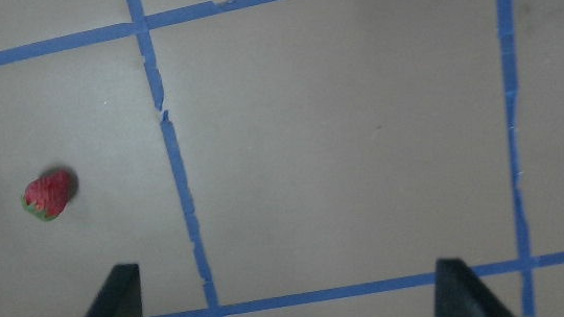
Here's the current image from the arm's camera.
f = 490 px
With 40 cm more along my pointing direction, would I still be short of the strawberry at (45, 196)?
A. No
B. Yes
A.
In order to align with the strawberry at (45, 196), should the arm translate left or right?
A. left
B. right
A.
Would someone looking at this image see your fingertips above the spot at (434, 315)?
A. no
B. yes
B.
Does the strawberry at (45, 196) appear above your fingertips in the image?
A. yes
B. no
A.
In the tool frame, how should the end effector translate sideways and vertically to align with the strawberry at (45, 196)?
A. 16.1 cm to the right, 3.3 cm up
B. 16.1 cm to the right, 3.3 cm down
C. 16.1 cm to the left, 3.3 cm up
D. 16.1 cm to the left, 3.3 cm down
D.
